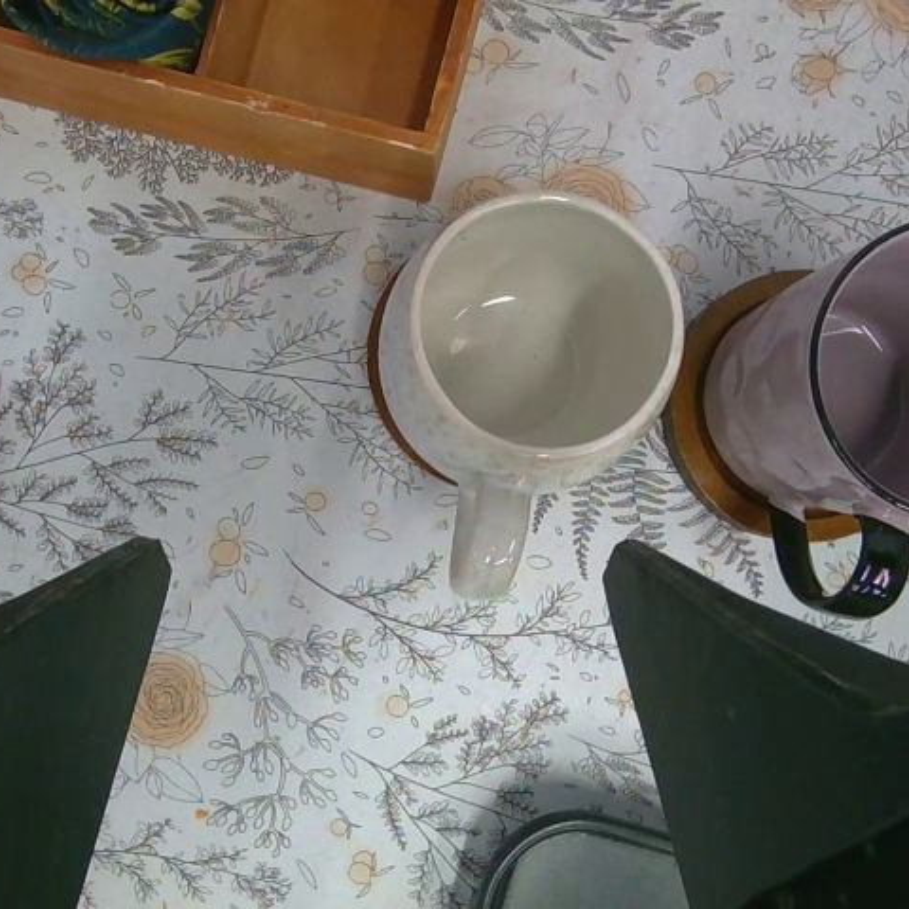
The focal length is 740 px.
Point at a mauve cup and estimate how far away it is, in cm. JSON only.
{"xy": [855, 396], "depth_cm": 28.8}
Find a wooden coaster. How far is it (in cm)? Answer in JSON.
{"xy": [731, 500], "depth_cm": 29.0}
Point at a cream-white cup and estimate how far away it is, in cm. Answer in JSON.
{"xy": [531, 351], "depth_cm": 28.7}
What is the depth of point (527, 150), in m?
0.305
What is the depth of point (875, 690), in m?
0.075
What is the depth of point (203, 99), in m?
0.259
